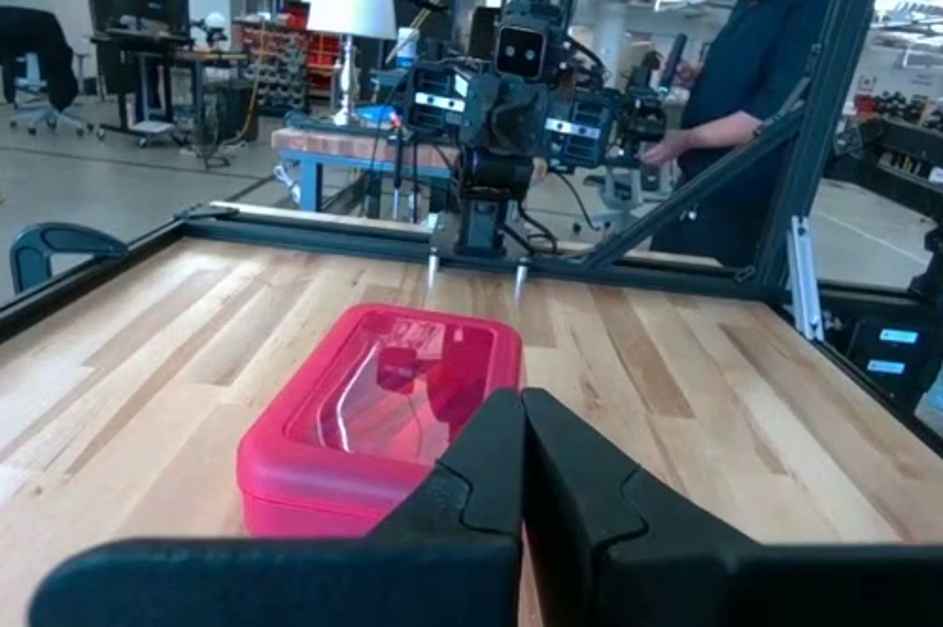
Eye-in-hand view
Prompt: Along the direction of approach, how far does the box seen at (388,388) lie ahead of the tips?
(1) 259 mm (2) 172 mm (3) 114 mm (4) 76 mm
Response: 1

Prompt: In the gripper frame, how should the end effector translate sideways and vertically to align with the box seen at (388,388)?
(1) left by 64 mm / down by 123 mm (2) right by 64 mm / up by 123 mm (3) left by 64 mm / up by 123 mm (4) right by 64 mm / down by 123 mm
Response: 1

